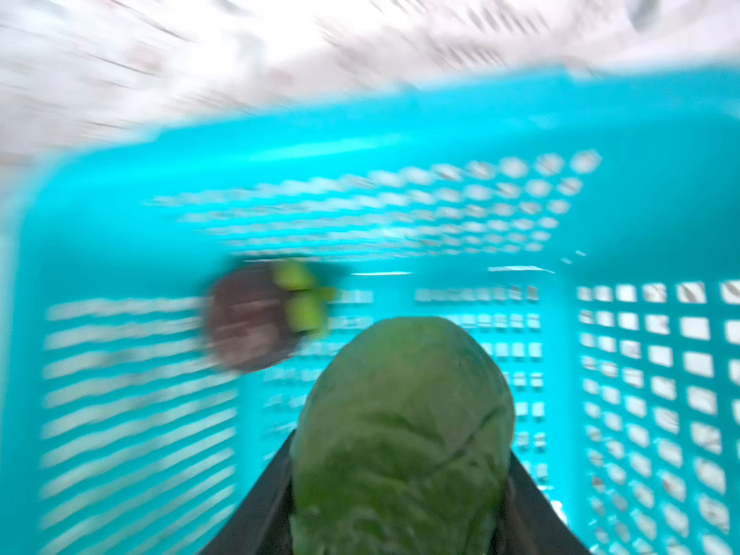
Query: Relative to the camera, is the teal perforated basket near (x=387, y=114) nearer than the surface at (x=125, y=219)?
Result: Yep
